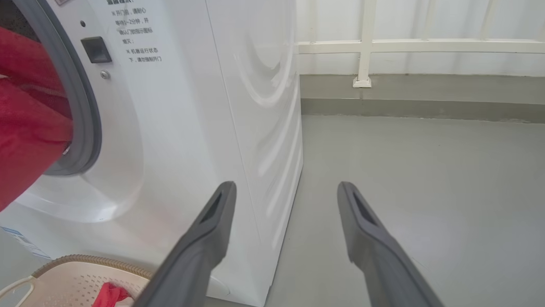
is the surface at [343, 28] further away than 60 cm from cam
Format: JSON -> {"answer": true}
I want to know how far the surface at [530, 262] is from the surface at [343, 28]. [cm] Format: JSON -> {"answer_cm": 104.1}
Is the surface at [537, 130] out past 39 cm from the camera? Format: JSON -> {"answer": true}
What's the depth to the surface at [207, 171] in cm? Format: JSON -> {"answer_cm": 27.3}
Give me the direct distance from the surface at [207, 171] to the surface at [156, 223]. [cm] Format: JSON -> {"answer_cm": 15.8}
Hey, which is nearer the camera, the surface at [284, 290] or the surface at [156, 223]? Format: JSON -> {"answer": "surface at [156, 223]"}
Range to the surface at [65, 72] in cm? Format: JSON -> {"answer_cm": 26.3}
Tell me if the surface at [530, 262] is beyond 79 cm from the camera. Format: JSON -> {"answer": false}
